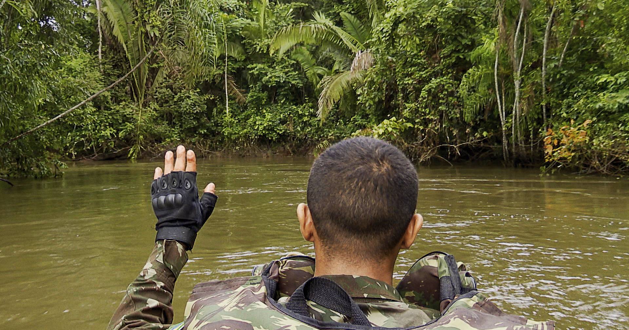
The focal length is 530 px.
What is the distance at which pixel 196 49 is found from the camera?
10.5 m

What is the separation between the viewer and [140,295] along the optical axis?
1.50 metres

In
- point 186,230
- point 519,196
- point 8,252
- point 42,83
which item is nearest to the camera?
point 186,230

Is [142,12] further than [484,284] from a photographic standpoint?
Yes

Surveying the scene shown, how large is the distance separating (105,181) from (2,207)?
13.3 ft

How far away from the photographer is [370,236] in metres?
1.28

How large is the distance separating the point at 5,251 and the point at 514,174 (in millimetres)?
8966

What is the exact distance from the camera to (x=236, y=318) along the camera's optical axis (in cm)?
104

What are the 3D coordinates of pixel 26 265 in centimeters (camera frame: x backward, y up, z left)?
(-418, -79, 226)

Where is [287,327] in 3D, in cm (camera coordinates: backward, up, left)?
(-102, -31, 5)

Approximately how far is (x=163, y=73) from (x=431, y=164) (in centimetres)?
1254

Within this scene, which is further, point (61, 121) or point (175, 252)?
point (61, 121)

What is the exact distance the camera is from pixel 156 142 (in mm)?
23438

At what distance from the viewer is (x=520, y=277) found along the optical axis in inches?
144

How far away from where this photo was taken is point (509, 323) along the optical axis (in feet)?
3.37

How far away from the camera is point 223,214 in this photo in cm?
645

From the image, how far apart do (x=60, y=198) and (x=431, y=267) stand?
8.07 meters

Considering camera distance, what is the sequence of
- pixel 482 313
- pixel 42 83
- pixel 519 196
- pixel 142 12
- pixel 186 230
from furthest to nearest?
pixel 142 12
pixel 42 83
pixel 519 196
pixel 186 230
pixel 482 313

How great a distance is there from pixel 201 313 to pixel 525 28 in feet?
36.3

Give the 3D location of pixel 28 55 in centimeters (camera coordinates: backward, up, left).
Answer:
(-816, 168, 439)

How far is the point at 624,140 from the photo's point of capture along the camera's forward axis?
8.95 m

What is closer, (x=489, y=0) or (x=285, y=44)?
(x=489, y=0)

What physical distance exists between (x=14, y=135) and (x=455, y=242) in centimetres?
910
